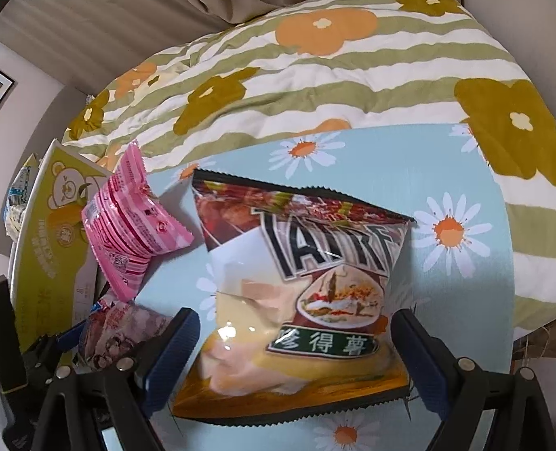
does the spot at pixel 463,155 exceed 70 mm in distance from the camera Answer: Yep.
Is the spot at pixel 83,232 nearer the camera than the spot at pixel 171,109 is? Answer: Yep.
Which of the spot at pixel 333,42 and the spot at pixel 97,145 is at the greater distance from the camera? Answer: The spot at pixel 97,145 lies farther out.
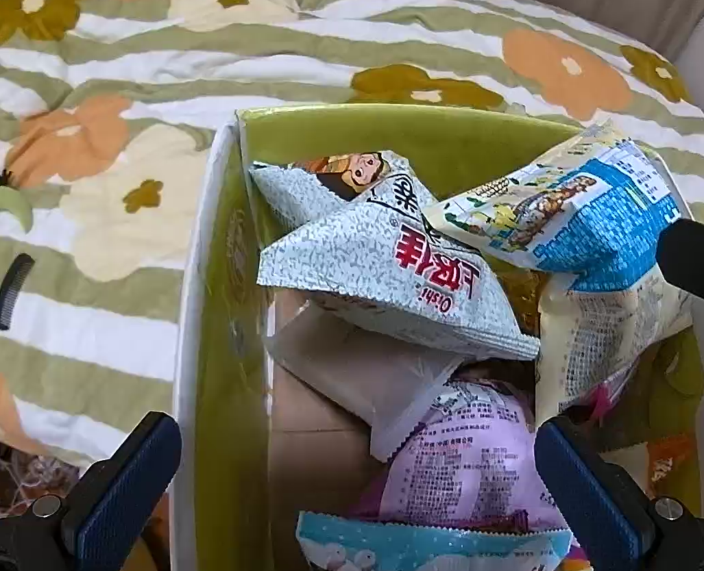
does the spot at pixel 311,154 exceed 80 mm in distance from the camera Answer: Yep.
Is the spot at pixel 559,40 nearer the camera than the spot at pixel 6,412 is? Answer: Nope.
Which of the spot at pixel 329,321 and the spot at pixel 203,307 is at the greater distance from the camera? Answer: The spot at pixel 329,321 lies farther out.
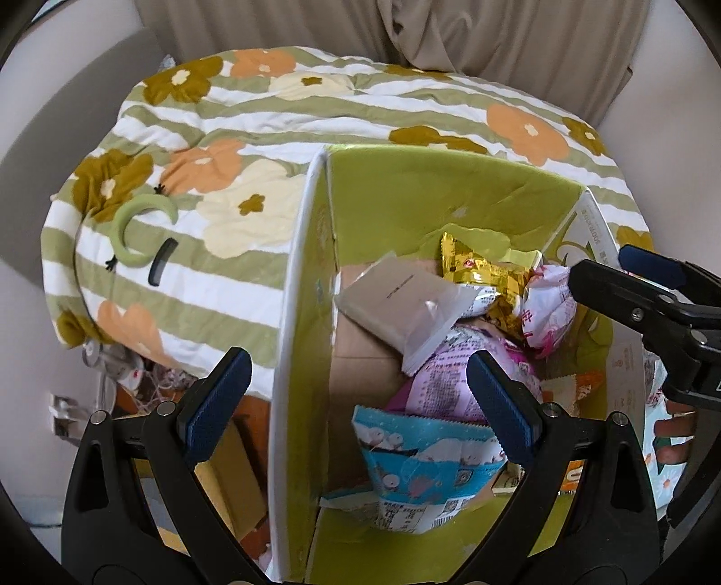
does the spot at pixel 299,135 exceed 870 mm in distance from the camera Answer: Nope.
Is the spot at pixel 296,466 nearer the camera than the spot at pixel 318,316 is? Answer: Yep.
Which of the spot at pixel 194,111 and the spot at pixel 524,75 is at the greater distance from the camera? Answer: The spot at pixel 524,75 lies farther out.
